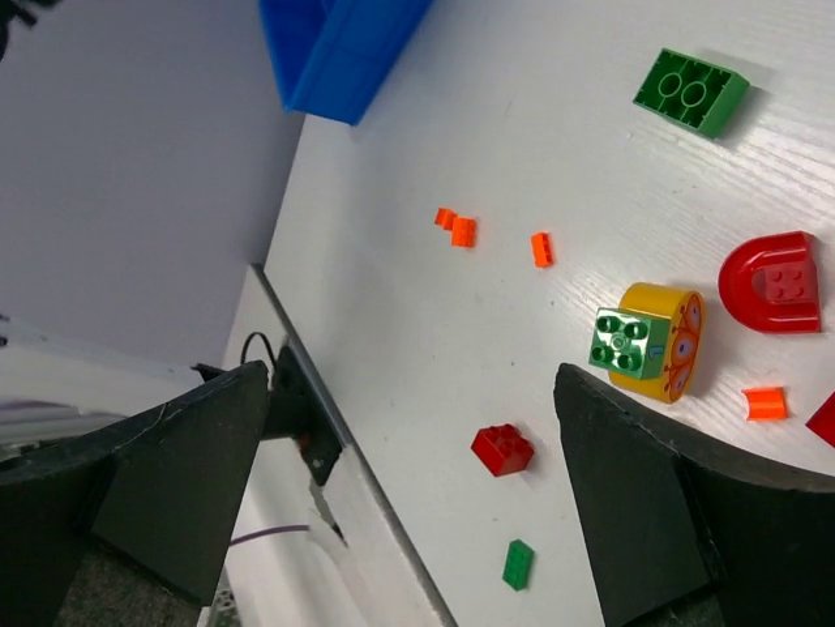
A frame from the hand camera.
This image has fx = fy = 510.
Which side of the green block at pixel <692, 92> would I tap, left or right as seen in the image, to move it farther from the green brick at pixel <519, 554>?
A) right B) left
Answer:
B
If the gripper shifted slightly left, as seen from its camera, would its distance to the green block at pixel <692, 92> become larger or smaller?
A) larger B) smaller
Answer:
A
